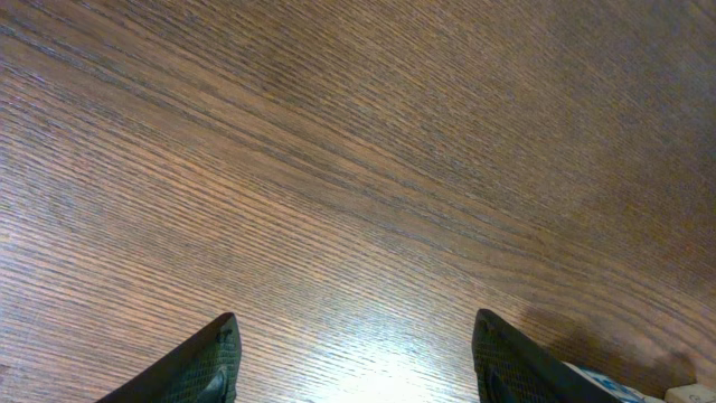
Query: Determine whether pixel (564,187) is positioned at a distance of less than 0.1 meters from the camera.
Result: No.
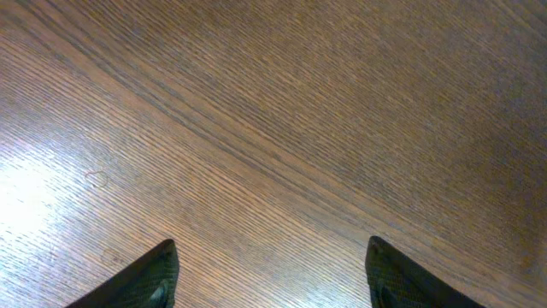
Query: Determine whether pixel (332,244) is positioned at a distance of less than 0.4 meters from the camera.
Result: Yes.
